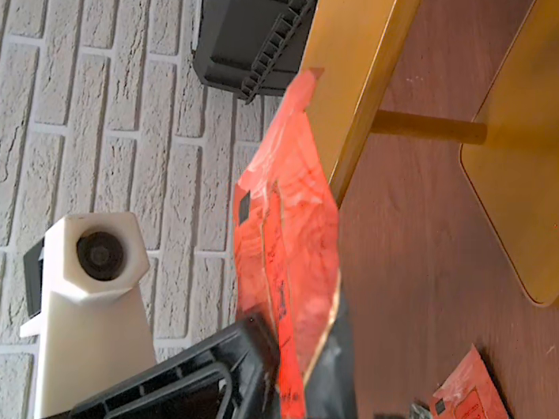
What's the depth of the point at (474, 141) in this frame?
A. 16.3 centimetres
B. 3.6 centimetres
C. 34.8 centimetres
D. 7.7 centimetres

C

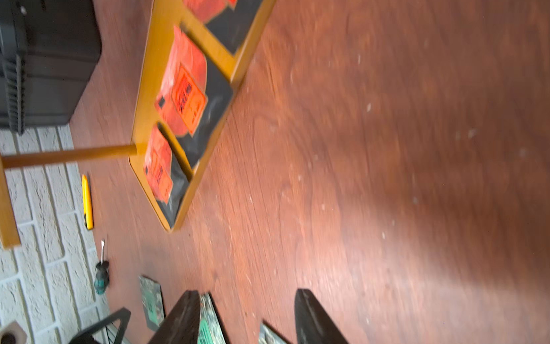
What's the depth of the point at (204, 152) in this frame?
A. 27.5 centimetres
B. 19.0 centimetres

B

